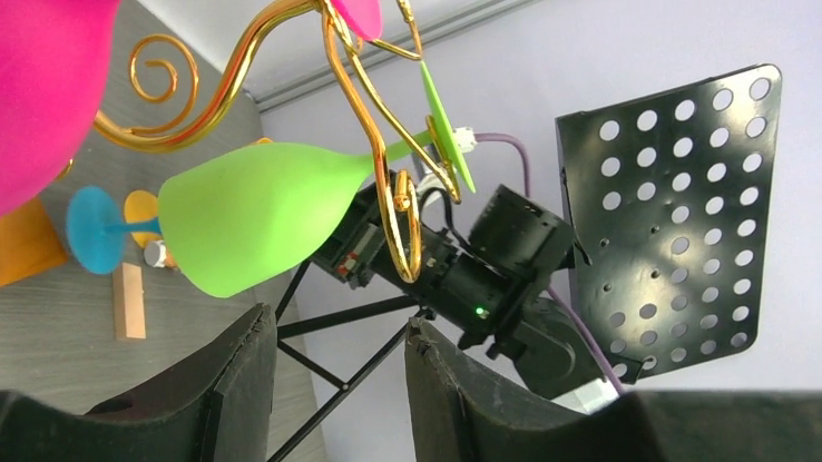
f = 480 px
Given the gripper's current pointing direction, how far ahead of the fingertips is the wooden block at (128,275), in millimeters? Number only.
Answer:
216
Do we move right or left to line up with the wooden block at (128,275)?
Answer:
left
